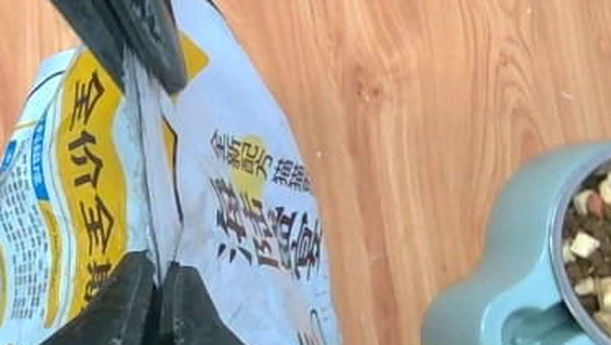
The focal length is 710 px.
- Give the depth of the point at 321,27 relative to the camera.
A: 143 millimeters
B: 481 millimeters
C: 263 millimeters
D: 78 millimeters
- B
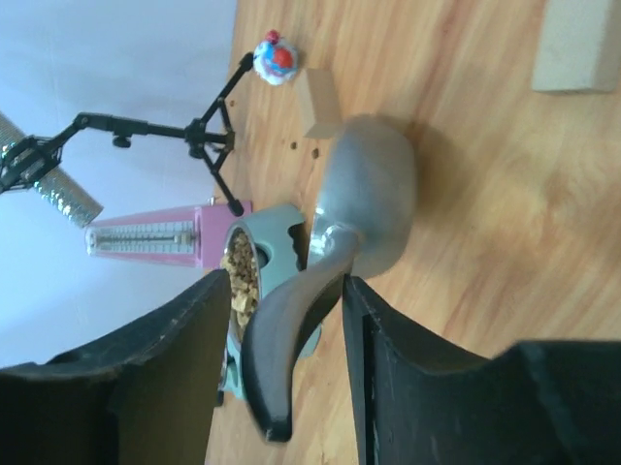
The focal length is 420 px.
- Give the depth of the point at 334,311 relative to the camera.
A: 1179 millimeters
B: 2163 millimeters
C: 350 millimeters
D: 643 millimeters
- C
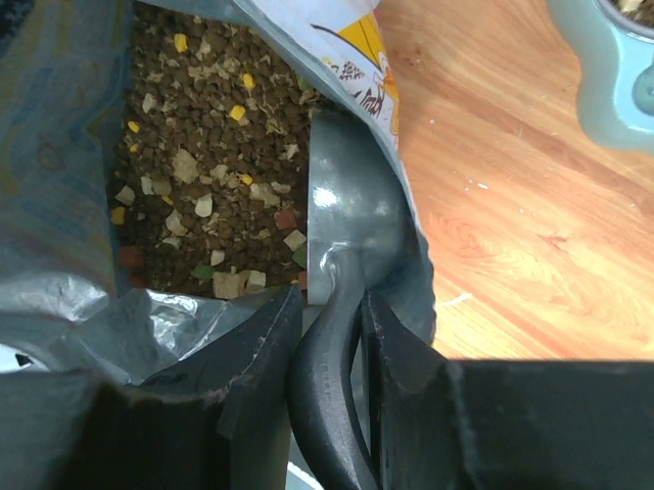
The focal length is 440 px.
- Give the depth of the point at 453,188 relative to the camera.
A: 592 millimeters
B: 376 millimeters
C: 238 millimeters
- B
